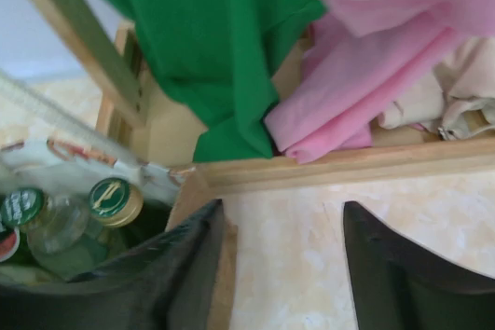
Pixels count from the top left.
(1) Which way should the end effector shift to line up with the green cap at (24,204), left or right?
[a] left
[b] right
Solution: a
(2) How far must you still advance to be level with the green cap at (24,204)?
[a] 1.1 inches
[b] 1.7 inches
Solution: b
